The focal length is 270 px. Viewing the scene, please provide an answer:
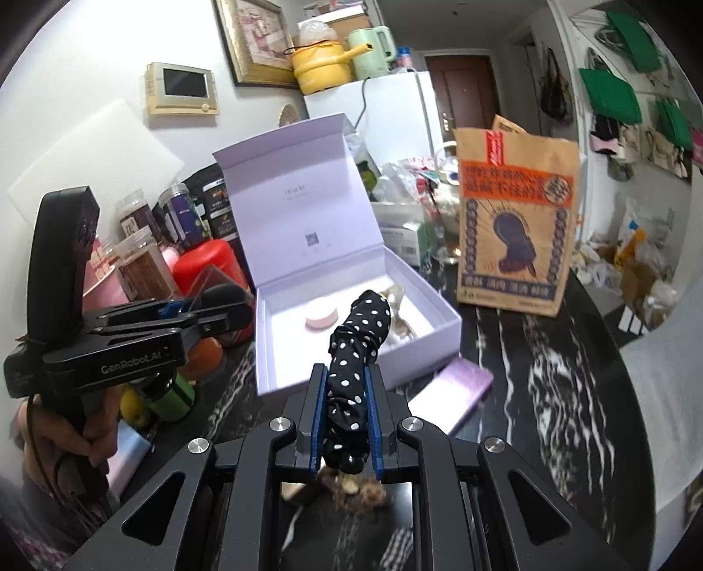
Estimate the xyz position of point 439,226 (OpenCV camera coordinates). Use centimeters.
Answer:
(17.2, -13.5, 46.9)

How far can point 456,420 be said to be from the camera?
217 mm

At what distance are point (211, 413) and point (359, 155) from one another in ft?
2.059

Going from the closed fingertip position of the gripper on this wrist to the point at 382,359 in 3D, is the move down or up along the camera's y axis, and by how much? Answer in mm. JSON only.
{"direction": "down", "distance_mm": 21}

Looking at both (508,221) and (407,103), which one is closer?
(508,221)

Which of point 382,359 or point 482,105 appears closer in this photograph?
point 382,359

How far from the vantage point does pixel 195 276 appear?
0.331 meters

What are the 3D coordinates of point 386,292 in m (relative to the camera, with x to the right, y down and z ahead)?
(0.050, -0.009, 0.333)

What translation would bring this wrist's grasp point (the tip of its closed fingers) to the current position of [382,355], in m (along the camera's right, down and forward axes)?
(0.034, 0.018, 0.126)

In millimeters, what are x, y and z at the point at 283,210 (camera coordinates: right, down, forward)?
(-103, -146, 417)

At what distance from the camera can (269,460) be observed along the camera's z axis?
0.060m

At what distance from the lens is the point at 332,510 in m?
0.185

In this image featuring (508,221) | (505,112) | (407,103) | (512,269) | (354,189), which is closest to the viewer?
(508,221)

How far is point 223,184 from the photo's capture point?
1.348 feet

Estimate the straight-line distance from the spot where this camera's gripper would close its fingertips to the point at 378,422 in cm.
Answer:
5.2

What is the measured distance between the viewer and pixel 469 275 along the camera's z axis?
1.101 ft

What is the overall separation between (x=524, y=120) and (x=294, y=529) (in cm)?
369.6

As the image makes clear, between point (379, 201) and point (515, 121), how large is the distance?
3.402 m

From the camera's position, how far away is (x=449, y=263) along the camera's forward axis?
18.12 inches

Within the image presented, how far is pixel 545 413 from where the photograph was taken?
0.201 meters

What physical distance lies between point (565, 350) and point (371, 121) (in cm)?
98.9

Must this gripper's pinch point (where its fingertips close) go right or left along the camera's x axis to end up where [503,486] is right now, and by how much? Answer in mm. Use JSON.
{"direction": "right", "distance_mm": 37}

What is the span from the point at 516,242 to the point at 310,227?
0.305 meters

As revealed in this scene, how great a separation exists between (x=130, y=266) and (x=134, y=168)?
0.258 m

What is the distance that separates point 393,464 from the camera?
6.3cm

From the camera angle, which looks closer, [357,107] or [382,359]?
[382,359]

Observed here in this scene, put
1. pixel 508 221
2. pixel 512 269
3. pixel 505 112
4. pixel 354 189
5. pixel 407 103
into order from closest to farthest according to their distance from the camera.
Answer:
pixel 508 221, pixel 512 269, pixel 354 189, pixel 407 103, pixel 505 112
